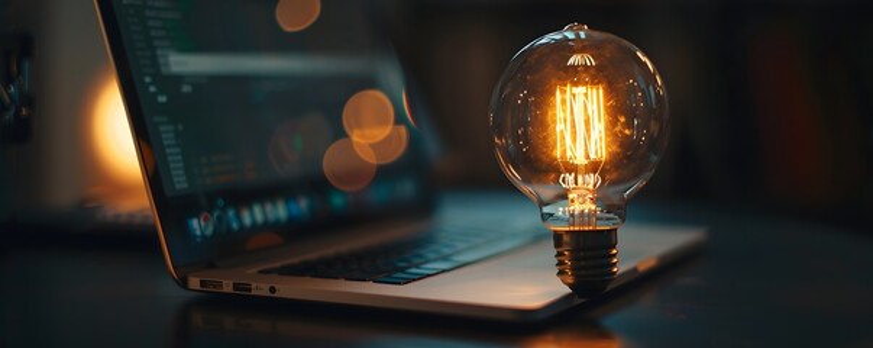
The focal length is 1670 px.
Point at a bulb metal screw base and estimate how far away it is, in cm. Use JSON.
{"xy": [587, 260], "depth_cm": 79.2}
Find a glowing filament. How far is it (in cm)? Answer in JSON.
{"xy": [579, 125], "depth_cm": 83.5}
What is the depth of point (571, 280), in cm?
79.2
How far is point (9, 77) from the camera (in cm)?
98.5
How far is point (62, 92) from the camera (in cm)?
108.1
